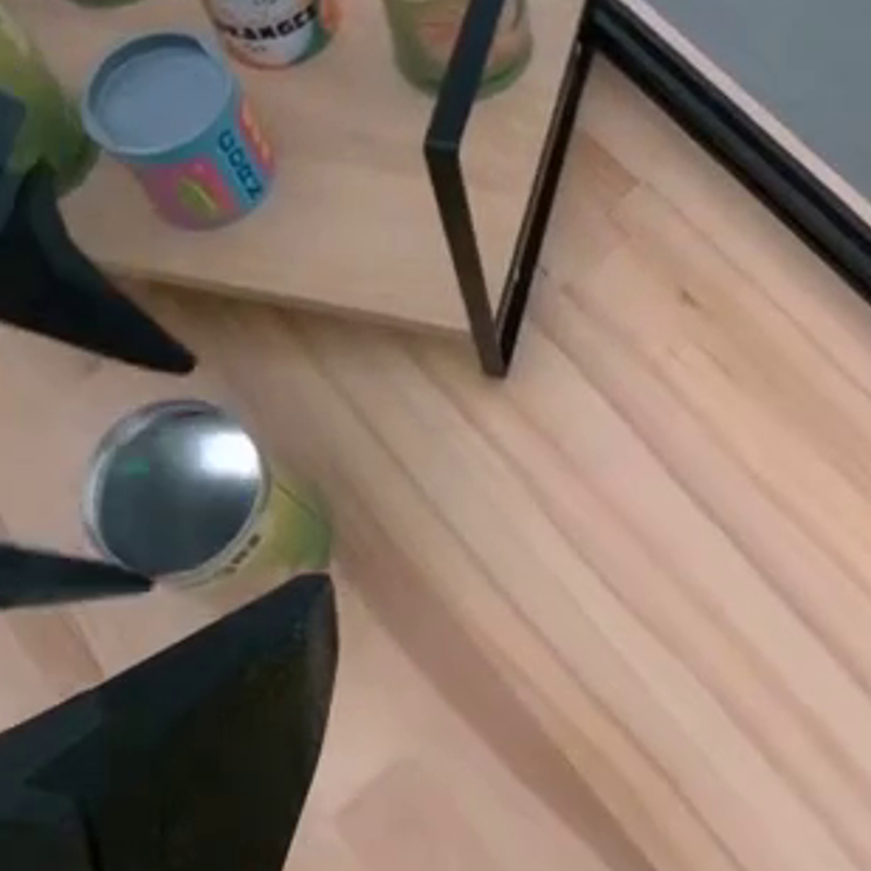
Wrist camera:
(1) how wide would u say the can located at (164, 105) is
Solution: 5.7 cm
(2) what is distance of the can located at (164, 105) to the camera
Solution: 38.6 cm
